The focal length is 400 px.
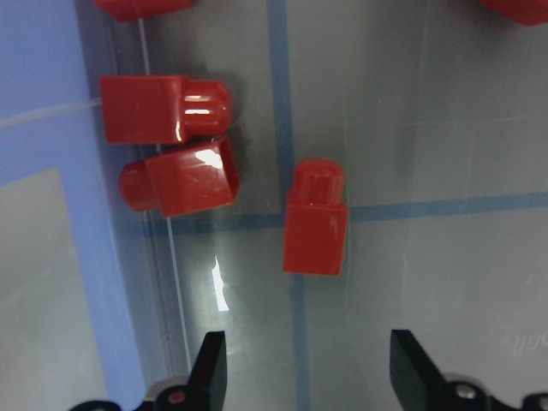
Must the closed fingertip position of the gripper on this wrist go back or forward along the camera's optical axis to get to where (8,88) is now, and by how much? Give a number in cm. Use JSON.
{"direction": "back", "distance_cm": 2.2}

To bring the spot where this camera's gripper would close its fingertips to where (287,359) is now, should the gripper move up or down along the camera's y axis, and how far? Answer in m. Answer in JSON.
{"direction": "down", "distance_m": 0.045}

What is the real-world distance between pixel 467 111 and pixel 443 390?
0.163m

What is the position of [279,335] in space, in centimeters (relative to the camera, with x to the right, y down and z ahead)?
(0.2, 8.4, 26.2)

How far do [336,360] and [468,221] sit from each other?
4.94 inches

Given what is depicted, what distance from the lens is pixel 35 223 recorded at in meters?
0.145

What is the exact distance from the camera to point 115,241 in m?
0.207

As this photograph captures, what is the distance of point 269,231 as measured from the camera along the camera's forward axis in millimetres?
240

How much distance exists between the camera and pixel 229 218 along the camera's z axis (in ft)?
0.776

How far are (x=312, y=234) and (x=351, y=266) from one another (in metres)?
0.062

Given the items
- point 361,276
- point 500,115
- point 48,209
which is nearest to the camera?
point 48,209

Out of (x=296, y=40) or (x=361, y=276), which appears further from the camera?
(x=361, y=276)

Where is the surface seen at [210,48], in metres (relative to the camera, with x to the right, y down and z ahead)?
(-0.034, -0.083, 0.207)

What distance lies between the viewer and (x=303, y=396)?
277 millimetres

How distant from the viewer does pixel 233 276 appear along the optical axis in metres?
0.248

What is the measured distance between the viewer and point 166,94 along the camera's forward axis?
17.9 centimetres

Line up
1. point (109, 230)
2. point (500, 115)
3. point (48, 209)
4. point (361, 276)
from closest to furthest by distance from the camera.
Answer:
point (48, 209)
point (109, 230)
point (500, 115)
point (361, 276)

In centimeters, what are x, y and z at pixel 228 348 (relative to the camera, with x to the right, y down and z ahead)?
(-3.2, 9.4, 26.4)

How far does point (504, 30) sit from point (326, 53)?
0.309 ft

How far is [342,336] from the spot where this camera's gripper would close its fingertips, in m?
0.111

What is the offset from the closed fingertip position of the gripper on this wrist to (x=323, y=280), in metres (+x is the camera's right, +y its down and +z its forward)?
(0.017, -0.011, 0.090)

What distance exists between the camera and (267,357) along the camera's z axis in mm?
267

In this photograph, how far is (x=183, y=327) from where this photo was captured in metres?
0.258

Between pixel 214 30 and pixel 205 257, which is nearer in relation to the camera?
pixel 214 30

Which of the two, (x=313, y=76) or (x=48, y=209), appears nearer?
(x=48, y=209)

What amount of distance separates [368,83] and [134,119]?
0.122m

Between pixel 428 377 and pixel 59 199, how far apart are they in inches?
5.87
